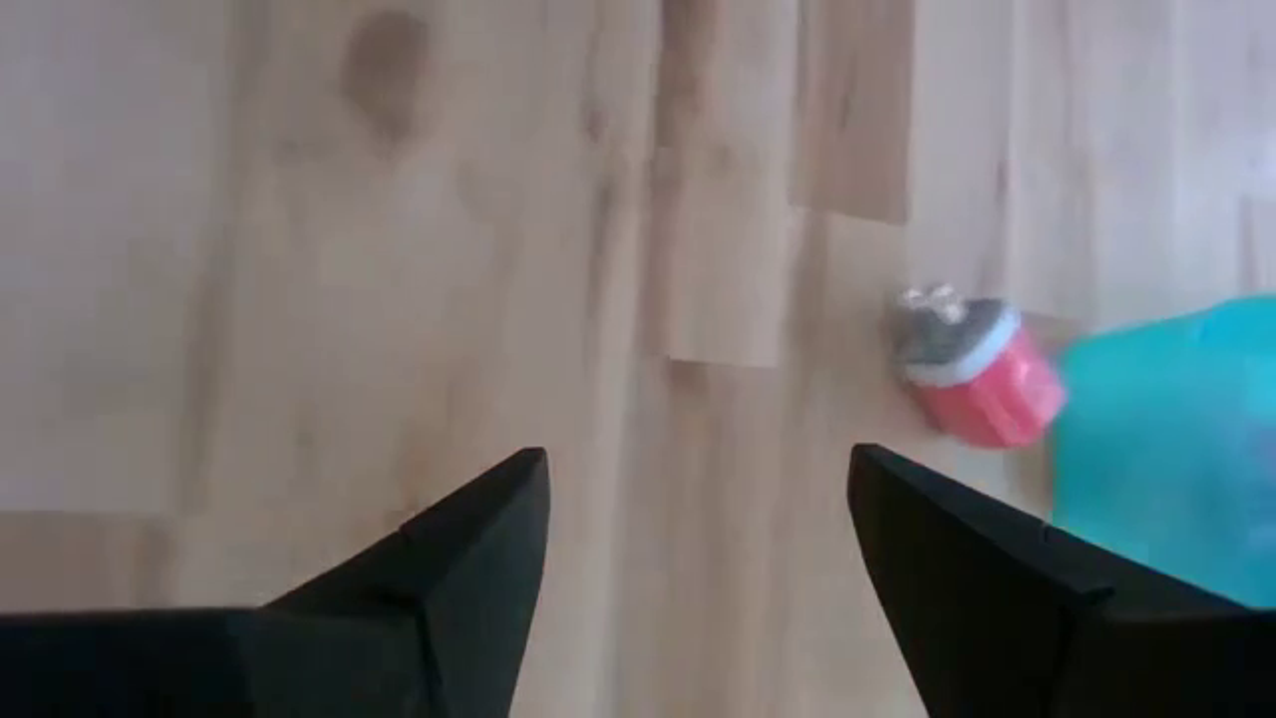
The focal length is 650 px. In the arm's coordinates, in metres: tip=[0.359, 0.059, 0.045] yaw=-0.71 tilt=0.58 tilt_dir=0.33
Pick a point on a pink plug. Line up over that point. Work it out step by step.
Pink plug: at (981, 375)
Where the gripper would land: (622, 460)
Offset right in the picture ≈ 0.092 m
Offset up in the picture ≈ 0.023 m
Picture right, in the arm's axes = (cos(yaw), sin(yaw)) = (cos(-0.71), sin(-0.71)) = (0.758, -0.652)
Picture up, in the arm's axes = (-sin(yaw), cos(yaw)) = (0.652, 0.758)
Move = offset right × picture right + offset up × picture up = 0.092 × (0.758, -0.652) + 0.023 × (0.652, 0.758) = (0.085, -0.043) m
Goal = tip + move = (0.359, 0.059) + (0.085, -0.043) = (0.444, 0.016) m
Distance to move = √(0.085² + (-0.043)²) = 0.095 m
Already lined up (within 0.02 m)? 0.095 ≥ 0.02, so no
